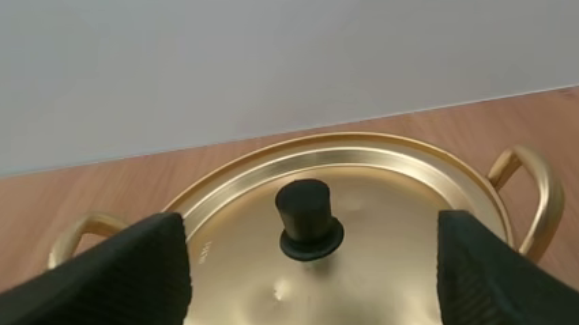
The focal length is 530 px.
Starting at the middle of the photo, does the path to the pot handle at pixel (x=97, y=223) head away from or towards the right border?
away from
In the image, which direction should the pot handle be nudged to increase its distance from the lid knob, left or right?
left
